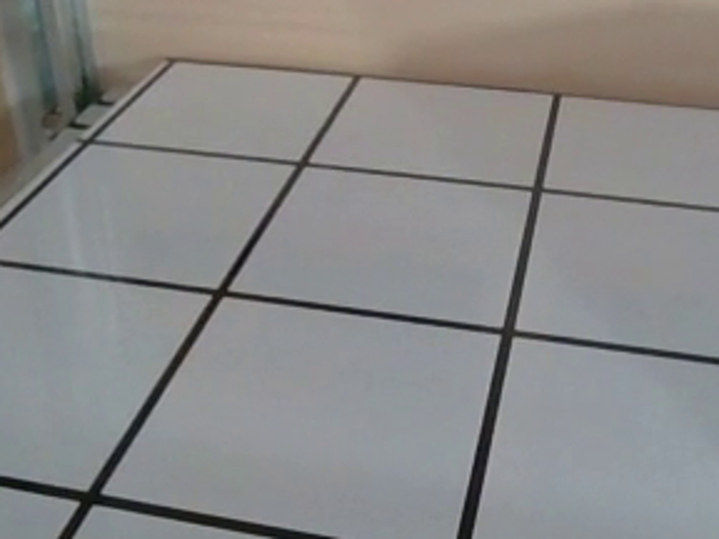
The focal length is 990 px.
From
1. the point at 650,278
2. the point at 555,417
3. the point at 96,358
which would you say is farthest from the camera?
the point at 650,278

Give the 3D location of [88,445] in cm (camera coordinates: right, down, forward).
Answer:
(-7.7, 5.0, 27.9)

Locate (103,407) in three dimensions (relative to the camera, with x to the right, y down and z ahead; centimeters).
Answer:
(-7.6, 4.1, 29.2)

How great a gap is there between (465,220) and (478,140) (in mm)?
71

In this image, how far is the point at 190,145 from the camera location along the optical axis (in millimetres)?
441

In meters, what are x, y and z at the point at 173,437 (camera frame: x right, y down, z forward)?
(-0.053, 0.048, 0.281)

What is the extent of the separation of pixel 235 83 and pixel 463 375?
250mm

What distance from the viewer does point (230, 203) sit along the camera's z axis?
396 mm

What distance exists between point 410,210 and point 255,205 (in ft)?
0.201

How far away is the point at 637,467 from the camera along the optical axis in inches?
10.60

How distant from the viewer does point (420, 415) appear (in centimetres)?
28.8

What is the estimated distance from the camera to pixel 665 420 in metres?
0.285

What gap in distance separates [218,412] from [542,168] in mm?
195

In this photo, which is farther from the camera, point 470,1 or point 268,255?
point 470,1

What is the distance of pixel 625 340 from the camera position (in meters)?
0.318

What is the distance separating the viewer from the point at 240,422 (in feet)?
0.938

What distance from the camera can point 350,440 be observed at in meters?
0.279

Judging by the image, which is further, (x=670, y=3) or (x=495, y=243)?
(x=670, y=3)

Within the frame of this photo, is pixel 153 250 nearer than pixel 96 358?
No

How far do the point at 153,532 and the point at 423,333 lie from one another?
0.113 m

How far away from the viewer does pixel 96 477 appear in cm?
26.8

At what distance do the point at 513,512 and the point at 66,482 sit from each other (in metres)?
0.121

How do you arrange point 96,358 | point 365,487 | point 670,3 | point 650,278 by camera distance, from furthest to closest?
point 670,3, point 650,278, point 96,358, point 365,487
